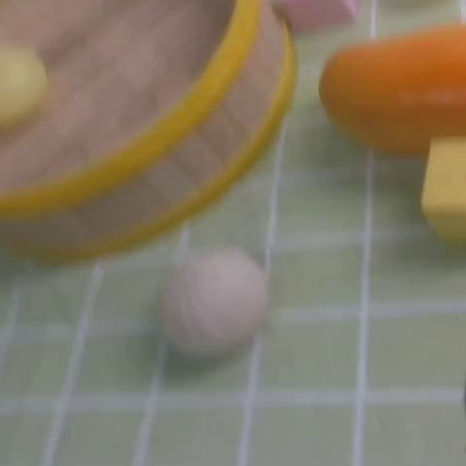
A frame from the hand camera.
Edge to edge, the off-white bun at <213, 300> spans 4.8cm.
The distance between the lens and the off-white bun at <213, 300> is 38.6cm.
